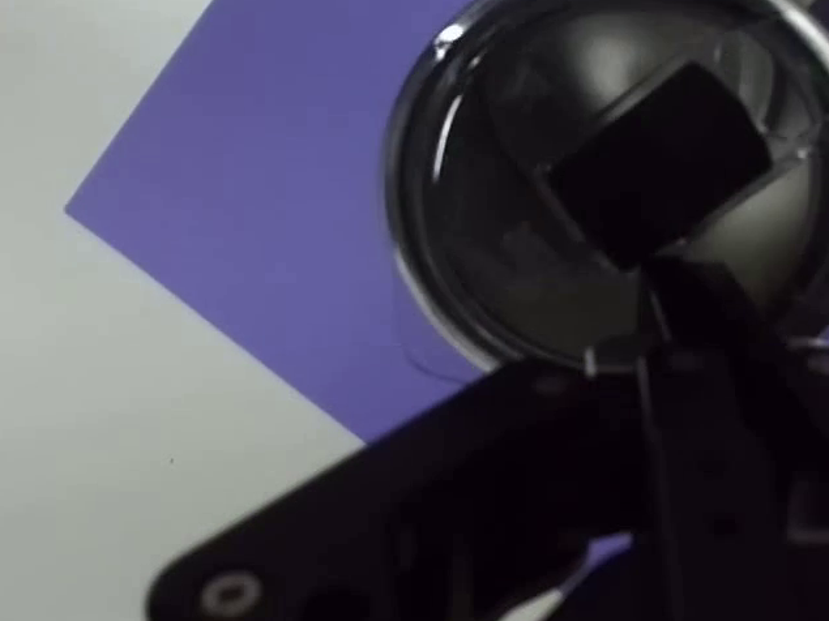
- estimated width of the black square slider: 24 mm
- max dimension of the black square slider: 36 mm
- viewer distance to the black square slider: 167 mm
